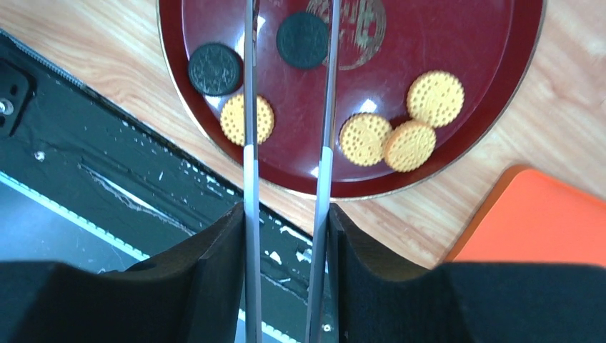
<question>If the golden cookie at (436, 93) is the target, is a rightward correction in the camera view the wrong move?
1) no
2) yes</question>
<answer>1</answer>
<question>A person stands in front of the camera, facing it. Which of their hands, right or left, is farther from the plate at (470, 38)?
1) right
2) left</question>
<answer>1</answer>
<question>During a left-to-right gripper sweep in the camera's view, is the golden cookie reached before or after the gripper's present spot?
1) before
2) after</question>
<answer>2</answer>
